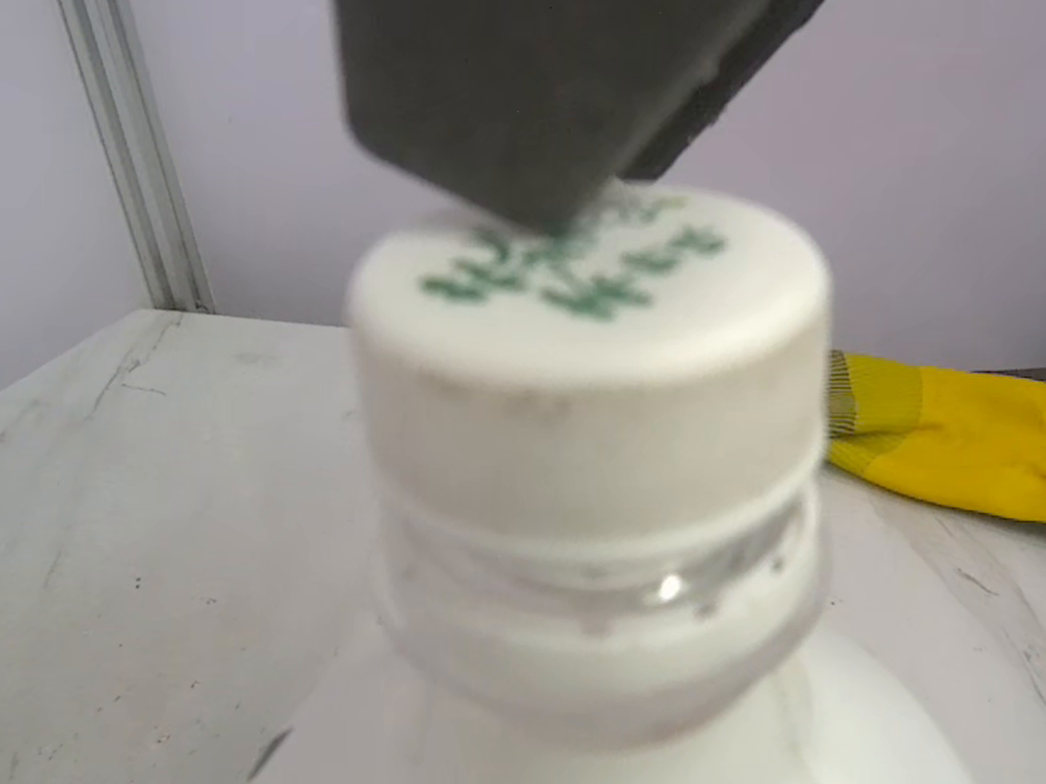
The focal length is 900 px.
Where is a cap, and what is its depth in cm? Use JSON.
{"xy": [653, 306], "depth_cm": 5.1}
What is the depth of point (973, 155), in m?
0.541
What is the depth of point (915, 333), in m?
0.602
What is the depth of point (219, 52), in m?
0.625
